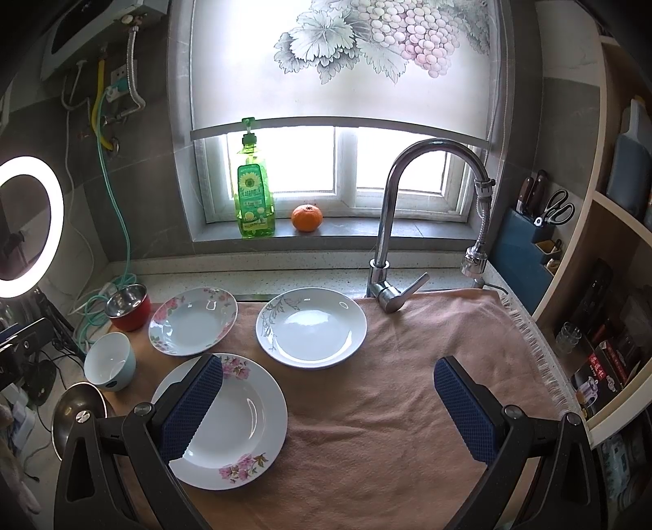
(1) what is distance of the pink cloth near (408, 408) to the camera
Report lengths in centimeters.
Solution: The depth is 30.9 centimeters.
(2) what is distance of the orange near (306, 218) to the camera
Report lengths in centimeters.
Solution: The depth is 57.7 centimeters.
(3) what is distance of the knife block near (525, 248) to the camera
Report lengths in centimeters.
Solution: The depth is 47.4 centimeters.
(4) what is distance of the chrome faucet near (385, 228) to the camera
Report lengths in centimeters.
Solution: The depth is 41.3 centimeters.
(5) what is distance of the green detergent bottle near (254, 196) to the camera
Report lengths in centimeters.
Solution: The depth is 51.6 centimeters.
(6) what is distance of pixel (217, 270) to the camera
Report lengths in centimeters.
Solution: The depth is 61.6 centimeters.
